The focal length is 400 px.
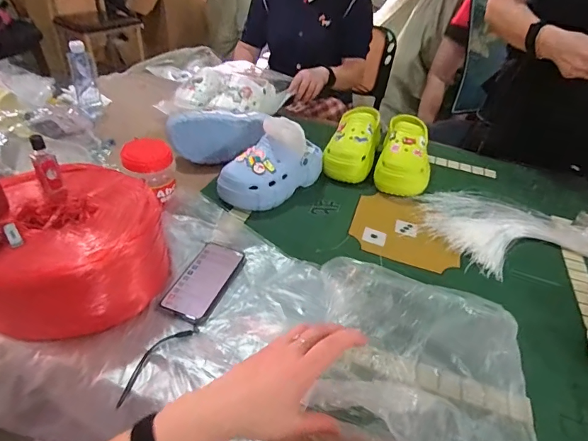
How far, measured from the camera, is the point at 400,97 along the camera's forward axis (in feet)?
7.82

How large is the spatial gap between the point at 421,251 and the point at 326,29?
0.99 meters

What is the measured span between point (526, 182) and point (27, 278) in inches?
43.07

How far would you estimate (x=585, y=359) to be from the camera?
1.974 ft

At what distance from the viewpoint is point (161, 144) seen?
0.72 meters

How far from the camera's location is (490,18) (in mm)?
1071

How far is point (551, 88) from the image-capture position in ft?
3.52

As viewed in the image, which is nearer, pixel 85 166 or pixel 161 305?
pixel 161 305

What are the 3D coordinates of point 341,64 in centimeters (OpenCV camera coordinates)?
(17.0, -56.2, 149.3)

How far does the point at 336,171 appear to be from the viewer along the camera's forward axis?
0.94 m

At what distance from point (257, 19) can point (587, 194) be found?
1187 millimetres

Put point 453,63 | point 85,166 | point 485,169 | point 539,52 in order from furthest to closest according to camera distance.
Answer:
1. point 453,63
2. point 485,169
3. point 539,52
4. point 85,166

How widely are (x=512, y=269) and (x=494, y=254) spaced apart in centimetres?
4.1

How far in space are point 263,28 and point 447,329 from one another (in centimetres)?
127.3

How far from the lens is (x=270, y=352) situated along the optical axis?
1.214 feet

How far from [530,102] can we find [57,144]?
1.16 metres

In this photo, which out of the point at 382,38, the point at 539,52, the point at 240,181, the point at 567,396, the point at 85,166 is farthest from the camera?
the point at 382,38

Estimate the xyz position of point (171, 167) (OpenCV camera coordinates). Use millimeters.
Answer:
(-224, -95, 737)

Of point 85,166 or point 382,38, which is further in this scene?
point 382,38

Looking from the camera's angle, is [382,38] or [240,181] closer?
[240,181]

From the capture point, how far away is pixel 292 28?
56.62 inches

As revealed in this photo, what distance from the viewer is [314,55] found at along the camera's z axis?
4.817 ft

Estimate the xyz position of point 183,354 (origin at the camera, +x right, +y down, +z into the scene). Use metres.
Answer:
(-0.150, 0.183, 0.531)
